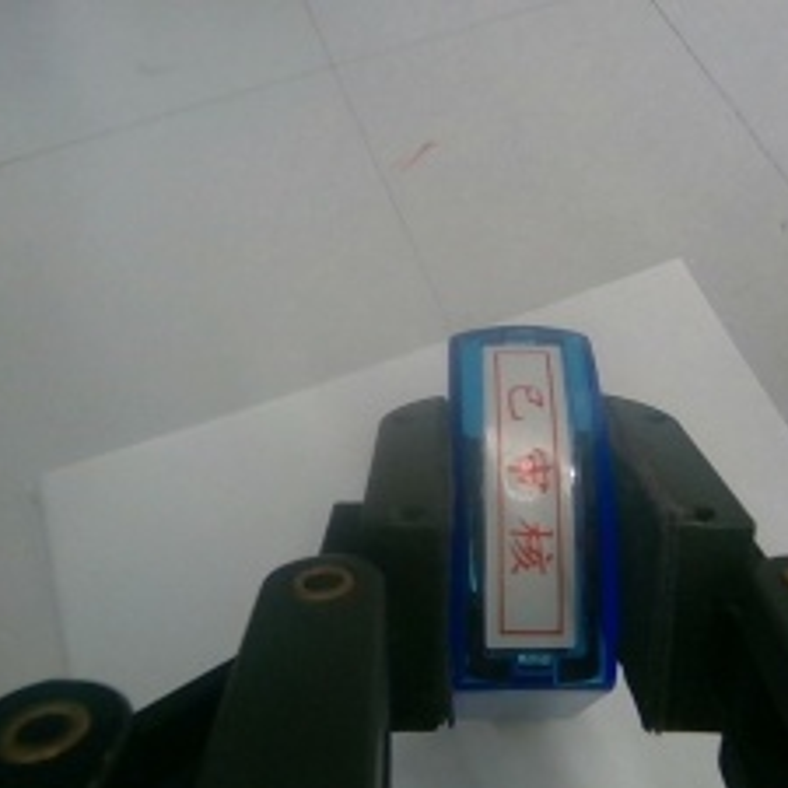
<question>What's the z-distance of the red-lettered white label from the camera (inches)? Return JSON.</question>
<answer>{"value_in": 3.3}</answer>
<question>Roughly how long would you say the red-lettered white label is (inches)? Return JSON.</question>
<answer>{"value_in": 1.3}</answer>
